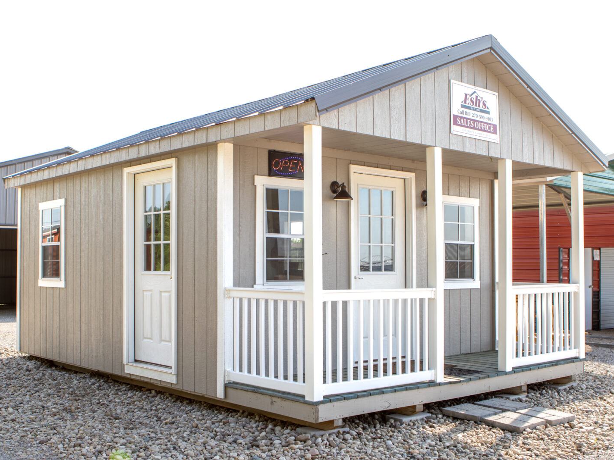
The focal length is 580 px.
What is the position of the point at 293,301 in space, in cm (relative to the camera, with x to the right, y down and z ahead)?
(-13, 68, 548)

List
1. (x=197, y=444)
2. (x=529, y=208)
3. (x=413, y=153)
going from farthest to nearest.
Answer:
(x=529, y=208)
(x=413, y=153)
(x=197, y=444)

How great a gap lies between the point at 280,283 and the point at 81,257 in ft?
9.64

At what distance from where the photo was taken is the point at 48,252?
25.8 ft

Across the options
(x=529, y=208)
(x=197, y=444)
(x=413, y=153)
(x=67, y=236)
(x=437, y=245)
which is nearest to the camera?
(x=197, y=444)

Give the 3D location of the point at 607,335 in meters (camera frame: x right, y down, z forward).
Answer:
(6.23, 2.18, 12.17)

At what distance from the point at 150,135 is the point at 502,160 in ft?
13.6

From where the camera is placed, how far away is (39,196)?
26.6 feet

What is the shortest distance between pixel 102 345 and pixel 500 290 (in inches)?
178

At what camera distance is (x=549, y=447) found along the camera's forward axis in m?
4.62

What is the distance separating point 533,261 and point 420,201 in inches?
295

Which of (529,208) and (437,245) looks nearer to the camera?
(437,245)

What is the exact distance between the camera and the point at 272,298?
189 inches

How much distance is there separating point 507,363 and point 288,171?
2972 millimetres

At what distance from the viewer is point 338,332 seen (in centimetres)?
465

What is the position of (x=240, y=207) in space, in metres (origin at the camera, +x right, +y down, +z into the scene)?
(-0.63, -0.21, 5.46)

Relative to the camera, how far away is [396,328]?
667 centimetres

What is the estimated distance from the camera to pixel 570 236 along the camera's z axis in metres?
12.4

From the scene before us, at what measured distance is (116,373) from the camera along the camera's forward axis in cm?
646

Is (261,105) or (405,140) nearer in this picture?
(405,140)

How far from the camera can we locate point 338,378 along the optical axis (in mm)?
4612

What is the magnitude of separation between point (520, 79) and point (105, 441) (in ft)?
17.0

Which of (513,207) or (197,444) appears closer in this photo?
(197,444)
